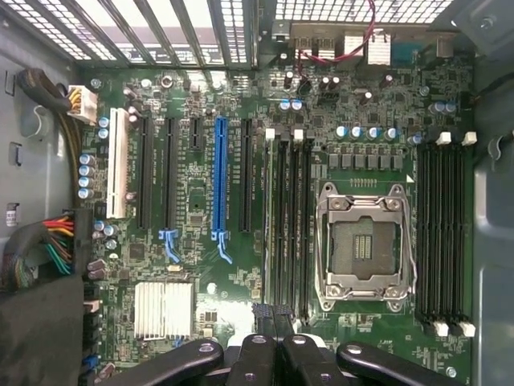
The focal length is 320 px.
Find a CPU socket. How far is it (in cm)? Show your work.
Position in the image: (365, 260)
Edges: (365, 300), (366, 196)
Apparent size = sqrt((366 - 365)^2 + (300 - 196)^2) = 104 px
Actual size: about 8.3 cm
Distance from the camera = focal length * actual size / apparent size = 320 * 8.3 / 104 = 25.5 cm
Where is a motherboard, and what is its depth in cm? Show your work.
Position in the image: (277, 185)
Edges: (94, 215), (471, 219)
Apparent size = sqrt((471 - 94)^2 + (219 - 215)^2) = 377 px
Actual size: about 31.0 cm
Distance from the camera = focal length * actual size / apparent size = 320 * 31.0 / 377 = 26.3 cm
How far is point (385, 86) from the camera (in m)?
0.260
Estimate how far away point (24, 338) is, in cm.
17.6
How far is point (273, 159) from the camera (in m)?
0.258
